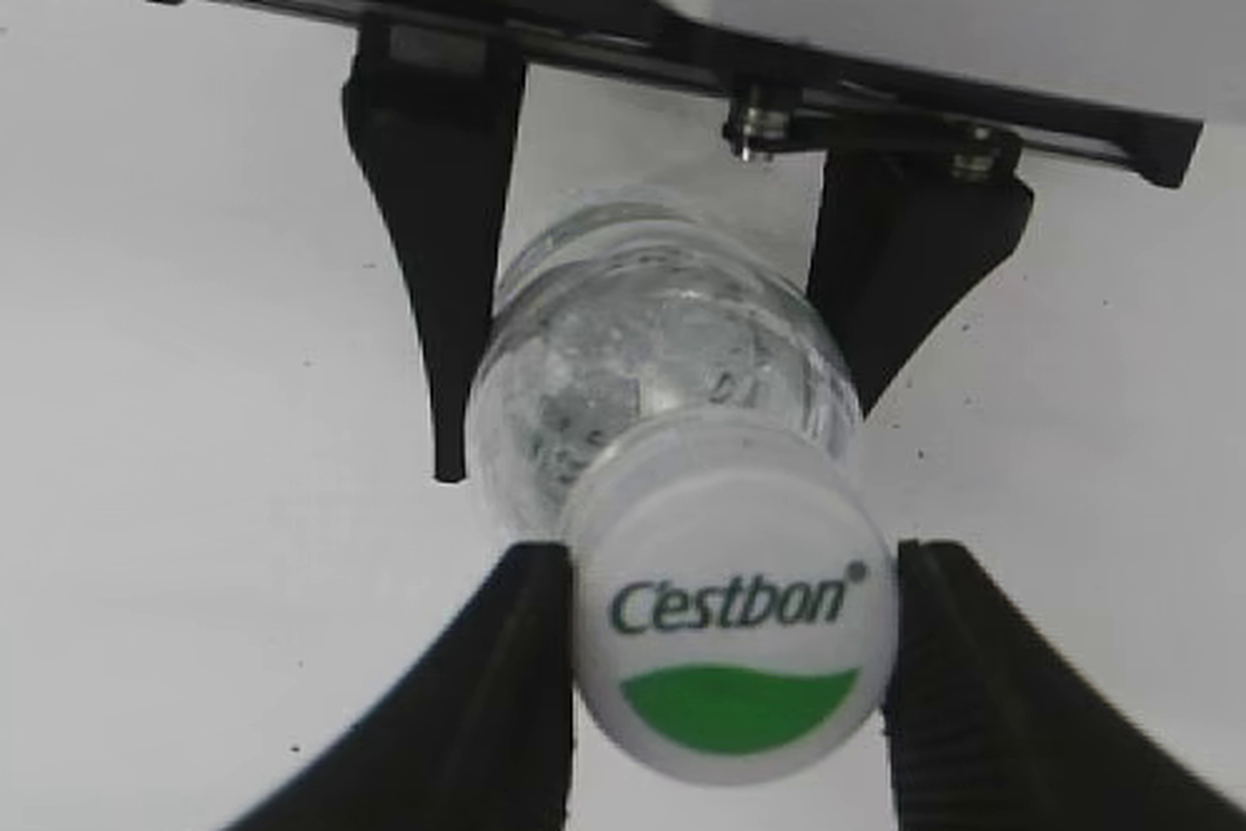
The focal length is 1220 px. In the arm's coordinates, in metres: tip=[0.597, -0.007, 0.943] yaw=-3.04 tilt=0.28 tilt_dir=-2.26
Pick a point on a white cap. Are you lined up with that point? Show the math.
White cap: at (734, 566)
Going straight down, the gripper lands at: (737, 639)
Error right in the picture ~ -0.004 m
Error up in the picture ~ 0.012 m
Picture right, in the arm's axes = (cos(yaw), sin(yaw)) = (cos(-3.04), sin(-3.04)) = (-0.995, -0.101)
Picture up, in the arm's axes = (-sin(yaw), cos(yaw)) = (0.101, -0.995)
Move = error right * picture right + error up * picture up = -0.004 * (-0.995, -0.101) + 0.012 * (0.101, -0.995) = (0.005, -0.012) m
New position = tip + move = (0.597, -0.007) + (0.005, -0.012) = (0.602, -0.019) m
Distance to move = sqrt(0.005**2 + (-0.012)**2) = 0.013 m
Lined up (within 0.02 m)? 0.013 < 0.02, so yes
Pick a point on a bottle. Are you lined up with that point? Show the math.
Bottle: at (711, 609)
Going straight down, the gripper lands at: (737, 639)
Error right in the picture ~ -0.005 m
Error up in the picture ~ 0.009 m
Picture right, in the arm's axes = (cos(yaw), sin(yaw)) = (cos(-3.04), sin(-3.04)) = (-0.995, -0.101)
Picture up, in the arm's axes = (-sin(yaw), cos(yaw)) = (0.101, -0.995)
Move = error right * picture right + error up * picture up = -0.005 * (-0.995, -0.101) + 0.009 * (0.101, -0.995) = (0.006, -0.008) m
New position = tip + move = (0.597, -0.007) + (0.006, -0.008) = (0.603, -0.015) m
Distance to move = sqrt(0.006**2 + (-0.008)**2) = 0.010 m
Lined up (within 0.02 m)? 0.010 < 0.02, so yes
